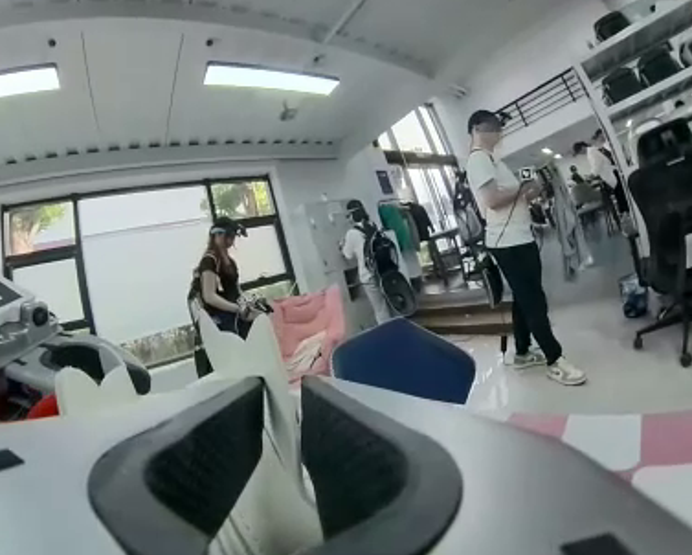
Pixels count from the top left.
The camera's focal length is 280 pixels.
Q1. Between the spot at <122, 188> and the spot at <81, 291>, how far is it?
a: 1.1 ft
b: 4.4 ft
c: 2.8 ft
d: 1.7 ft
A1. b

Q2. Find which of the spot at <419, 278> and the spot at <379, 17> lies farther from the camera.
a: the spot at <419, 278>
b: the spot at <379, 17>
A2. a

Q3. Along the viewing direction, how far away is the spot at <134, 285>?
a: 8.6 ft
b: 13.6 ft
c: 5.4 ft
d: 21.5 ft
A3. a

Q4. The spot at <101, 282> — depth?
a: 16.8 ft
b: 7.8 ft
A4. b

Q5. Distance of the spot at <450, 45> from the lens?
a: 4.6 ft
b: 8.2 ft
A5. b

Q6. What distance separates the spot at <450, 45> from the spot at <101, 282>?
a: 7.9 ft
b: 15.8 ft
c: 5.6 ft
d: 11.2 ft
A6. b

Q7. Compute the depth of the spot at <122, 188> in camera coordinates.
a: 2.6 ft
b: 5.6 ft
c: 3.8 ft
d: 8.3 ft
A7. d

